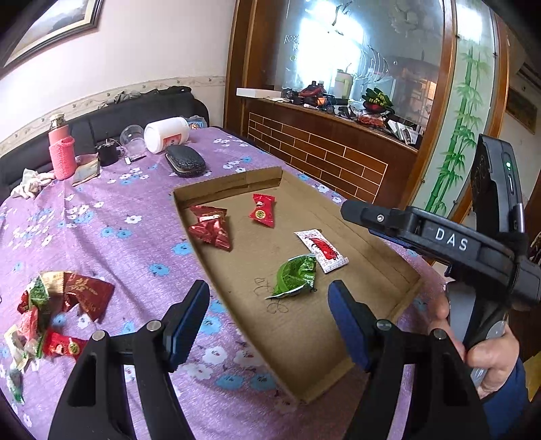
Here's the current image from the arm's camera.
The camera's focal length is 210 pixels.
Operator: Camera distance of the point at (442, 244)? Reply in plain English.
Robot: It's roughly 84 mm from the lens.
Operator: Is the point at (394, 253) or is the point at (312, 123) the farther one from the camera? Reply in plain English.
Robot: Farther: the point at (312, 123)
Operator: Camera-to-point at (189, 268) range? Reply in plain English.
Robot: Maybe 225 mm.
Operator: So how far away from us is the point at (177, 342) in this picture? Reply in plain English.
Robot: Approximately 68 mm.
Operator: depth check: the point at (142, 88) vs the point at (401, 320), which is farther
Reply in plain English.
Robot: The point at (142, 88) sits farther back.
Operator: What's the distance between the point at (394, 253) and the point at (142, 88)? Reply in plain English.
Robot: About 1827 mm.
Operator: How far apart are the point at (312, 123) and the point at (442, 244) in real space, point to point? Reply in plain English.
Robot: About 981 mm apart.
